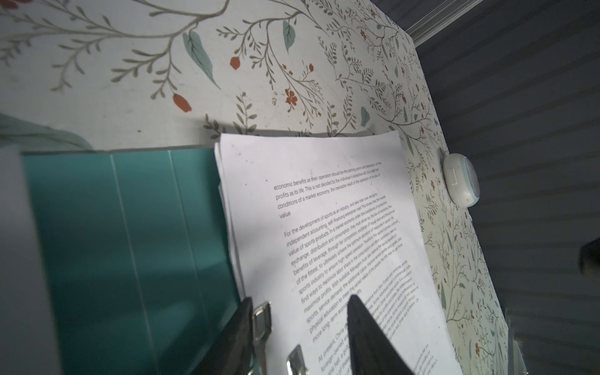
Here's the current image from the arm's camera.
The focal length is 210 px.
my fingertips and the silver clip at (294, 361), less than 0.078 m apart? Yes.
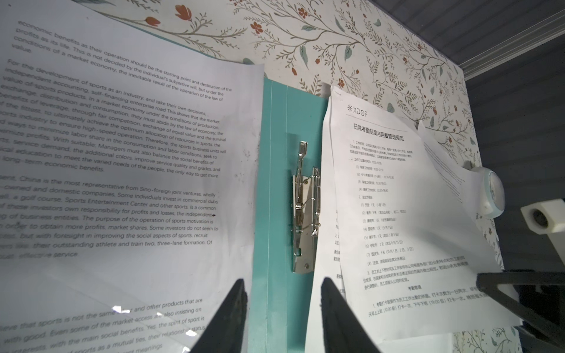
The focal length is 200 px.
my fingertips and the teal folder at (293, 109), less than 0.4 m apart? Yes.
